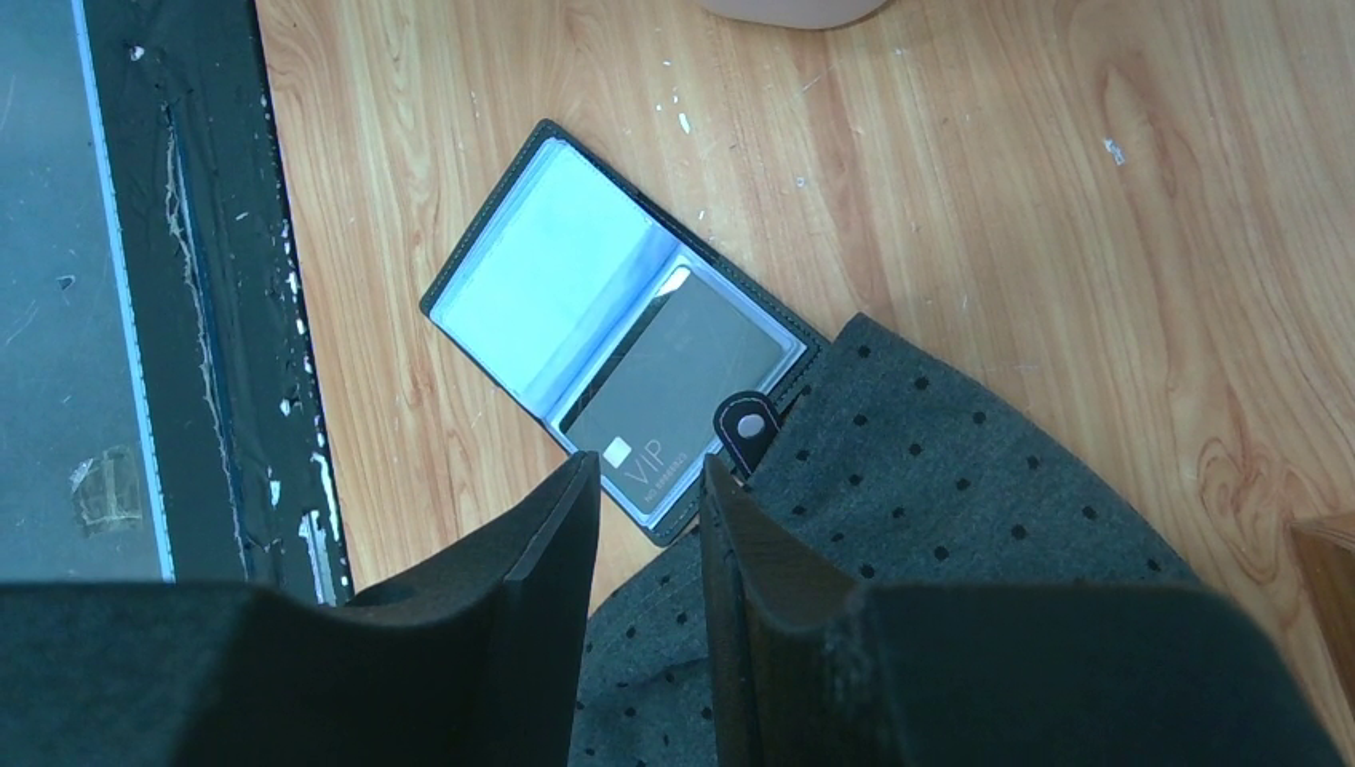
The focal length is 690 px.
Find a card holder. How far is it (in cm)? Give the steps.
Location: (595, 307)
Edges: (536, 417), (689, 231)
Span in pixels = √((689 - 536)² + (417 - 231)²) = 241 px
Real span ≈ 10.0 cm
Distance = focal length × real span / span in pixels = 690 × 10.0 / 241 = 28.6 cm
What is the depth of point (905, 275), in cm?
24.8
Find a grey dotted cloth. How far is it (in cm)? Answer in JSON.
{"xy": [914, 480], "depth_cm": 22.7}
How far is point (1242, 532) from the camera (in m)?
0.213
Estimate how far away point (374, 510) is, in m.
0.330
